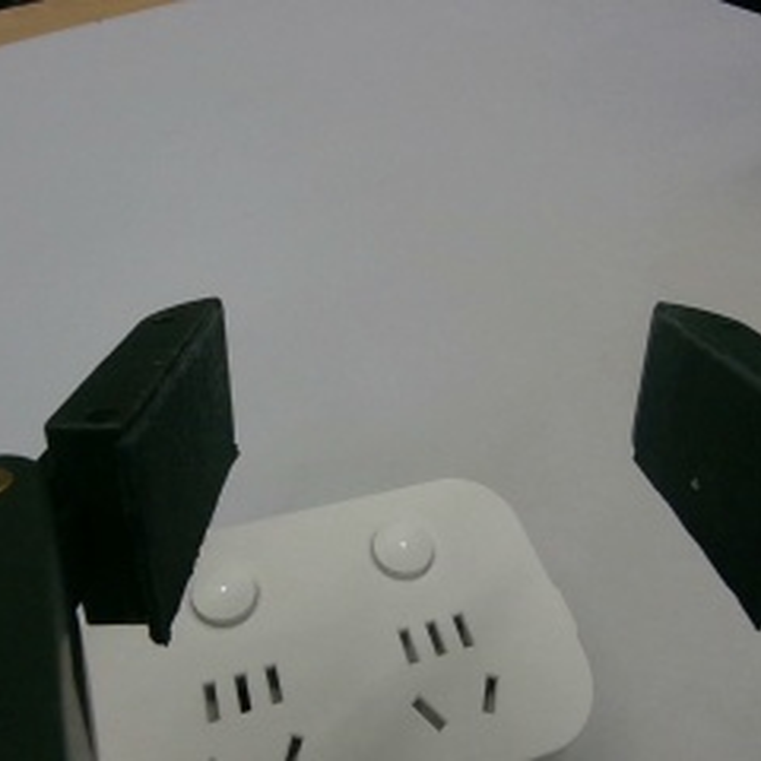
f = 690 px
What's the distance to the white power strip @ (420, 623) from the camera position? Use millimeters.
151
